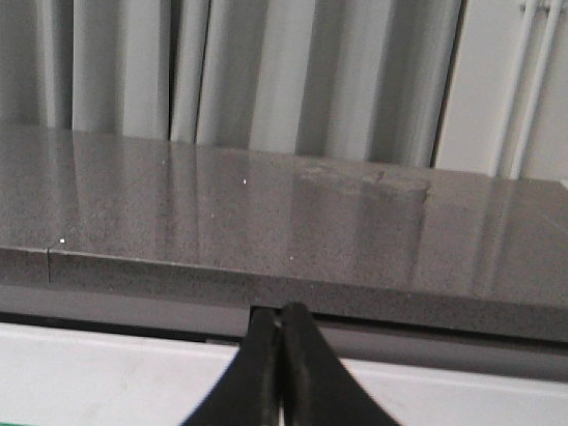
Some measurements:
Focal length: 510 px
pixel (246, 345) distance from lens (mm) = 94
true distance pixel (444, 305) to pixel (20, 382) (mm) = 435
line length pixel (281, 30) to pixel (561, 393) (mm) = 844
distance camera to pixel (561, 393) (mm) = 571
